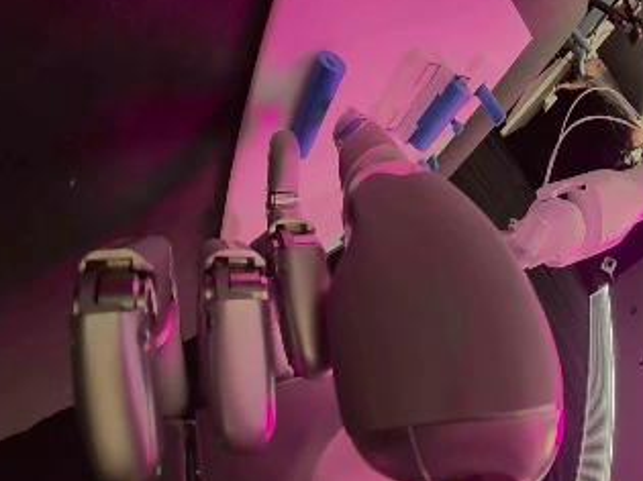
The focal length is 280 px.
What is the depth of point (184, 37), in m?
0.080
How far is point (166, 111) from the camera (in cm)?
9.6
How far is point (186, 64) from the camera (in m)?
0.088
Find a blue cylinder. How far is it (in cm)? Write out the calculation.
Location: (456, 92)
Endpoints: (413, 146), (464, 82)
Size in pixels = sqrt((464 - 413)^2 + (146 - 82)^2) = 82 px
Physical size: about 6.1 cm
Depth = focal length * physical size / size in pixels = 280 * 6.1 / 82 = 20.8 cm
